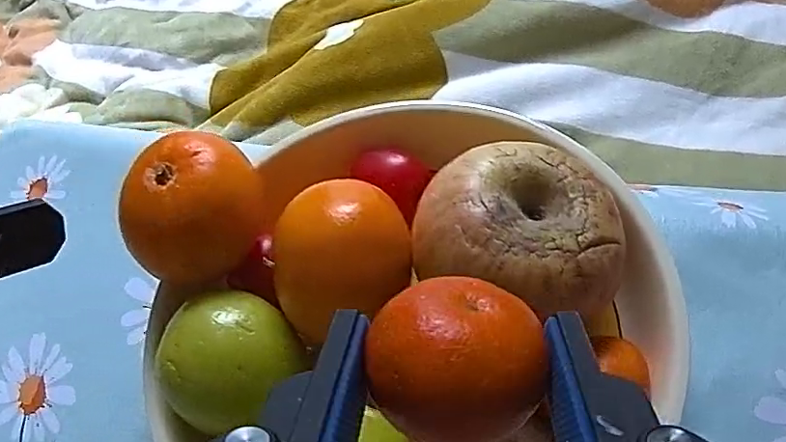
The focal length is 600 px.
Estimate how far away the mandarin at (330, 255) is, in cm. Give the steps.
Real span ≈ 5.0 cm
Opposite edges: (274, 286), (402, 217)
Span in pixels = √((402 − 274)² + (286 − 217)²) = 145 px
Depth = focal length × real span ÷ span in pixels = 600 × 5.0 ÷ 145 = 20.7 cm
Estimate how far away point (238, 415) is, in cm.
17.5
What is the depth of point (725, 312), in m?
0.220
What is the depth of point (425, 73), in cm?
53.9
